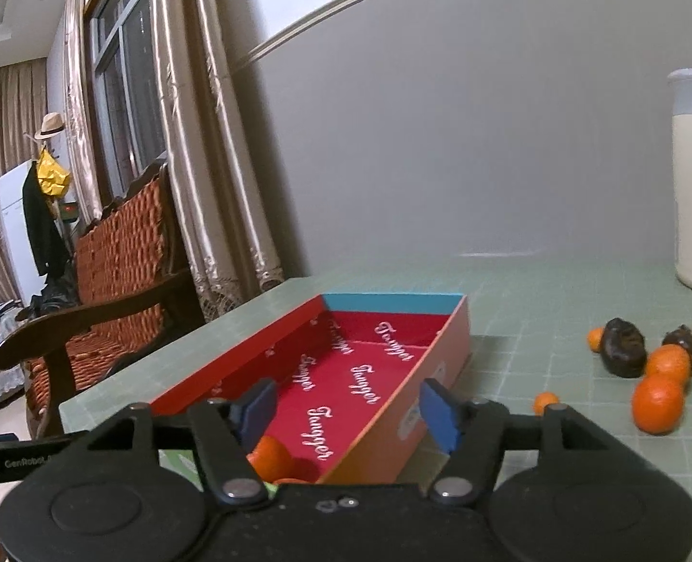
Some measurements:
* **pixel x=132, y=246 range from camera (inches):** 39.8
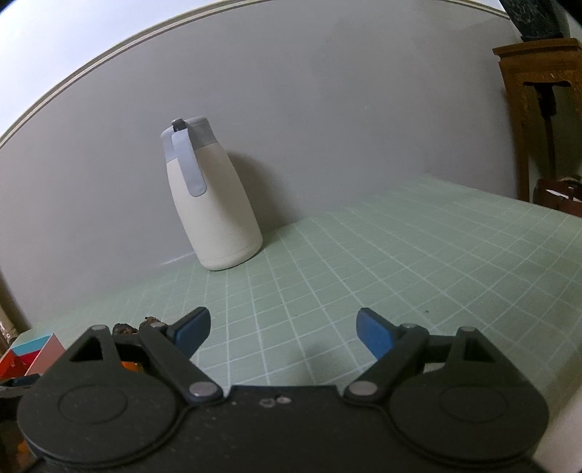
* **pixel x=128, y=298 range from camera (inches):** 19.4
